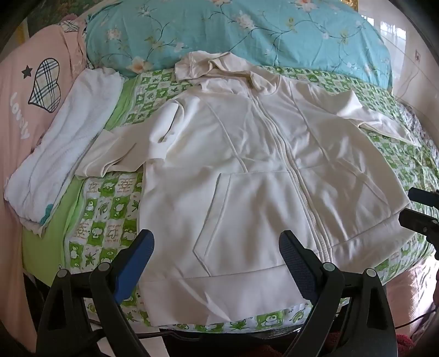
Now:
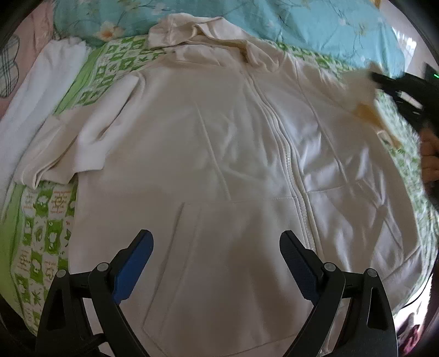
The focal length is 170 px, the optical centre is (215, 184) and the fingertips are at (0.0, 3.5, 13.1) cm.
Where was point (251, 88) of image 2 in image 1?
[256, 107]
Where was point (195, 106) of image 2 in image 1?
[219, 122]
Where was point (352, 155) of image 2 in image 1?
[333, 143]
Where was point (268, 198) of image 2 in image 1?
[270, 171]
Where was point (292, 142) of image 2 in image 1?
[286, 140]
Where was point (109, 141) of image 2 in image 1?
[167, 143]
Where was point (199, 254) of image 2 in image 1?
[231, 202]
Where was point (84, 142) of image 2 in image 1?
[154, 142]
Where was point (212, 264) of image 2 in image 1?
[239, 207]
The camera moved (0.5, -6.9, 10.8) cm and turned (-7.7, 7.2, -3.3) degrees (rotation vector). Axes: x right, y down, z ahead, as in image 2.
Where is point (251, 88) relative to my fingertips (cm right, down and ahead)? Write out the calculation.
Same point in image 1: (256, 107)
Lens distortion: too large to triangulate
Estimated depth ≈ 26.0 cm
Right of the camera ≈ 6.2 cm
Down from the camera ≈ -16.9 cm
Offset = (right, down, depth) - fingertips = (6.2, -16.9, 26.0) - (0.0, 3.5, 13.1) = (6.2, -20.4, 12.9) cm
Between the fingers? no
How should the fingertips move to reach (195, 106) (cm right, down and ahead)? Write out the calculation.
Same point in image 1: (219, 122)
Lens distortion: too large to triangulate
Estimated depth ≈ 22.7 cm
Right of the camera ≈ -3.0 cm
Down from the camera ≈ -11.4 cm
Offset = (right, down, depth) - fingertips = (-3.0, -11.4, 22.7) - (0.0, 3.5, 13.1) = (-3.0, -14.9, 9.6) cm
Between the fingers? no
